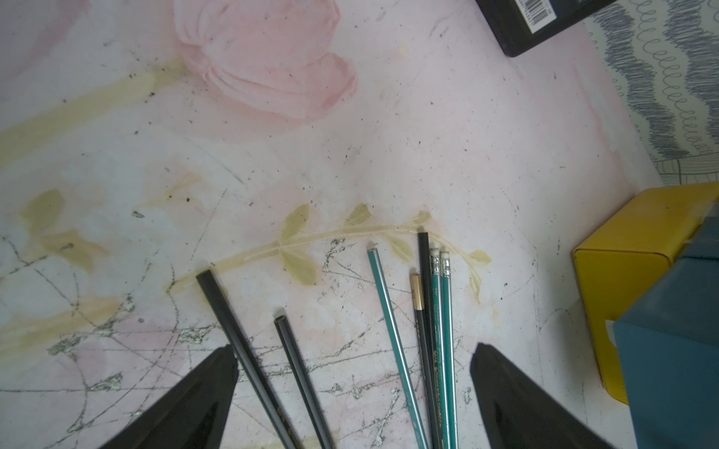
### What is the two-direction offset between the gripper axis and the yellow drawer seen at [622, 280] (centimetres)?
27 cm right; 8 cm down.

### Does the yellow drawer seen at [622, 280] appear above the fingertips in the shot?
Yes.

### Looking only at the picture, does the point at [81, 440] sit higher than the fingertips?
No.

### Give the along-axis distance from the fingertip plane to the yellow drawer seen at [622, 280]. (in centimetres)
About 14 cm.

